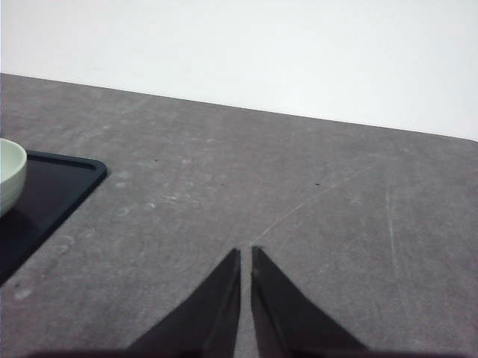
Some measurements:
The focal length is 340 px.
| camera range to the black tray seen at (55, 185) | 381 mm |
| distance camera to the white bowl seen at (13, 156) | 328 mm |
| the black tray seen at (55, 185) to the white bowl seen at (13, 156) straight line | 62 mm |
